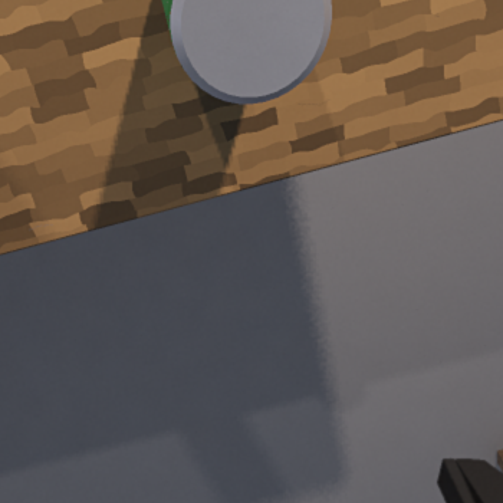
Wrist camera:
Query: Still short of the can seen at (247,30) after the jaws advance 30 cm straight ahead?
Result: No.
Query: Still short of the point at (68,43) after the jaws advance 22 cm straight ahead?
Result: Yes.
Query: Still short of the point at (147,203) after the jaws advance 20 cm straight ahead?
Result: Yes.
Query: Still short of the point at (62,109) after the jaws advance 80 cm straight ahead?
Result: No.
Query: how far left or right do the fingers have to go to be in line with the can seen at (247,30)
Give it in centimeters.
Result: Right: 3 cm.
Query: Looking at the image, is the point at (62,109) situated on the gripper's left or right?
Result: Left.
